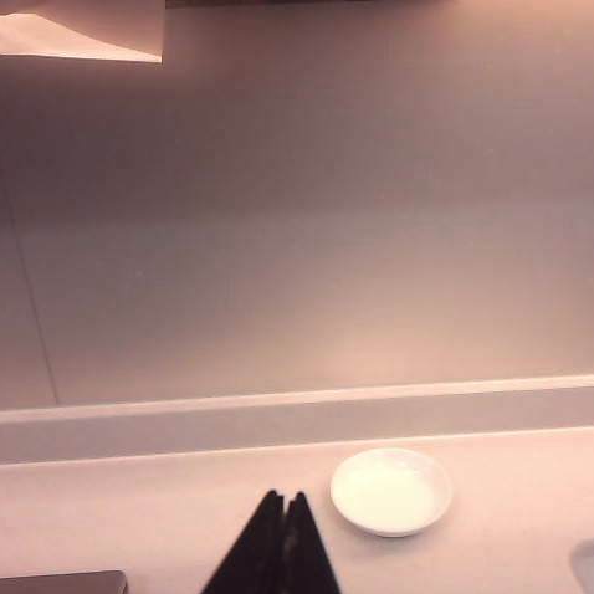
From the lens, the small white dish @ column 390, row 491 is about fifty centimetres away.
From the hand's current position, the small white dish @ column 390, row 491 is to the right.
